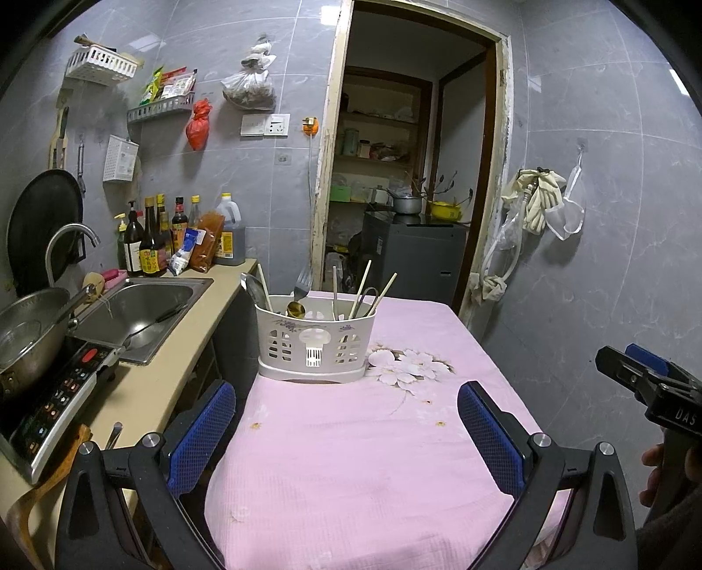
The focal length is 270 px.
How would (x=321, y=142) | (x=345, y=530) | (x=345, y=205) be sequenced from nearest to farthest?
1. (x=345, y=530)
2. (x=321, y=142)
3. (x=345, y=205)

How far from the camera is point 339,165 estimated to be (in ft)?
6.590

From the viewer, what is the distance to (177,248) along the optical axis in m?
0.831

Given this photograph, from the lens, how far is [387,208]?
2.015 m

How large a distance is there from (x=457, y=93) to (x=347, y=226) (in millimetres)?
1390

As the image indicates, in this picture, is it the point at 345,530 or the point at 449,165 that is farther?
the point at 449,165

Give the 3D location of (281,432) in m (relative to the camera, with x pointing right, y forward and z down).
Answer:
(-0.089, 0.333, 0.172)

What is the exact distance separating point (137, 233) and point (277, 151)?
21.66 inches

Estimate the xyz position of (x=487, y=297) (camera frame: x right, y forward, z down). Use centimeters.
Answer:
(56.7, 98.5, -3.1)

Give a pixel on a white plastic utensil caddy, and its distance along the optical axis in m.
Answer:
(316, 346), 0.401 m

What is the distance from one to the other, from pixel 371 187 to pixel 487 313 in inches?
57.02

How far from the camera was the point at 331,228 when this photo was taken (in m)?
2.119

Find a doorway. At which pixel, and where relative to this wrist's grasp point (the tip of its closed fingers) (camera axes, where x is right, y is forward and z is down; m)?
(407,175), offset (0.517, 1.929, -1.138)

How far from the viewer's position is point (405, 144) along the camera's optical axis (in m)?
1.963

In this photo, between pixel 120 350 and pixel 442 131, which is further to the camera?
pixel 442 131

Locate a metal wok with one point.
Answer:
(26, 333)

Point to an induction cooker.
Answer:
(57, 394)

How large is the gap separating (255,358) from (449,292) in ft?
3.785

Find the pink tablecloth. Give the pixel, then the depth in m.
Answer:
(360, 460), 0.304 m

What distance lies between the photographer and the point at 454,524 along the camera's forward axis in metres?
0.215

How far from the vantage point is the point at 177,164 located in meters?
0.757

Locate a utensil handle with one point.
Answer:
(114,433)

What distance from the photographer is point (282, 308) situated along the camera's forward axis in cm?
43.6
